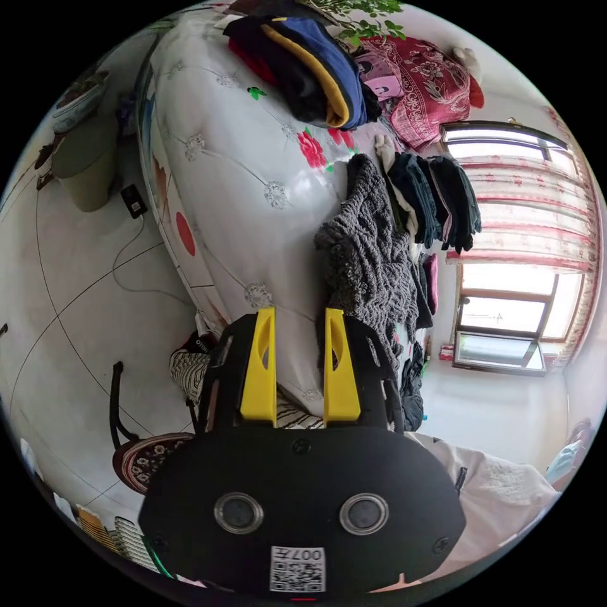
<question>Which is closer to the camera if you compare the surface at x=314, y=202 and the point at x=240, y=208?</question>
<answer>point at x=240, y=208</answer>
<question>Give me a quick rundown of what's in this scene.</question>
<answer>A fisheye view over a shiny, pale floral-covered surface with folded clothes and a chunky dark grey knit on it. A window with red-and-white patterned curtains is on the right, and a tiled floor with a bin is on the left. The black gripper with yellow fingers fills the lower middle.</answer>
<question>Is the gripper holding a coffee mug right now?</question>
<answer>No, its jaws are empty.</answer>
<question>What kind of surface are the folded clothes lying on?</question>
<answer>A shiny pale cover with a floral print</answer>
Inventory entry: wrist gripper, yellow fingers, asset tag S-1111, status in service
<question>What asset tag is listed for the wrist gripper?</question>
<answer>S-1111</answer>
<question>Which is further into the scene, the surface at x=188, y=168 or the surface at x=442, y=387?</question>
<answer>surface at x=442, y=387</answer>
